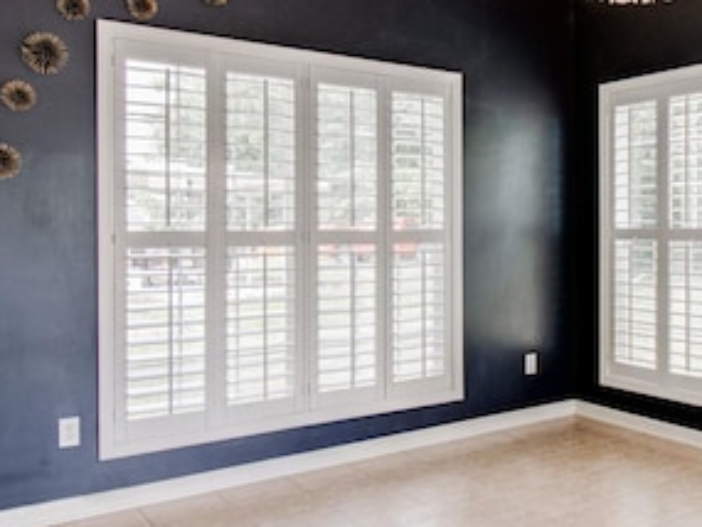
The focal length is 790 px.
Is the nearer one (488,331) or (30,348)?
(30,348)

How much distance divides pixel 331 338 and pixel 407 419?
26.5 inches

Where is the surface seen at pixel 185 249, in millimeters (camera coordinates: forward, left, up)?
(3693, 686, 65)

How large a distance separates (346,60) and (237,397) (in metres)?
1.72

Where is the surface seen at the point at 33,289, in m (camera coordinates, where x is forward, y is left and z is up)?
(3.51, 1.22, -0.09)

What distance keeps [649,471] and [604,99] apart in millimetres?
2163

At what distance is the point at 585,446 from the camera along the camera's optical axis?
4.19m

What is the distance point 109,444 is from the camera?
3.64m

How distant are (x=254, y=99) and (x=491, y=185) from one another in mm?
1466

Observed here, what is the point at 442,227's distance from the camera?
4.36m

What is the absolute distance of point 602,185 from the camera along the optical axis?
4.57m

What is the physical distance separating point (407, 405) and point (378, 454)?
29 centimetres

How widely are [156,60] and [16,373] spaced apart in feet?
4.57

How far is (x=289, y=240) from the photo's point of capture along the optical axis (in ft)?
12.9

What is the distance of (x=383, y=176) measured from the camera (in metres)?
4.16

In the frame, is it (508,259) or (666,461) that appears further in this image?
(508,259)

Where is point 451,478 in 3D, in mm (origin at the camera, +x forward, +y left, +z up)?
(3806, -493, -1026)

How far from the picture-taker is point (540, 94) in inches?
184

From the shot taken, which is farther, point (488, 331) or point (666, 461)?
point (488, 331)

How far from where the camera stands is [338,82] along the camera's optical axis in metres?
4.04

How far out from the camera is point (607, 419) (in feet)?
15.2
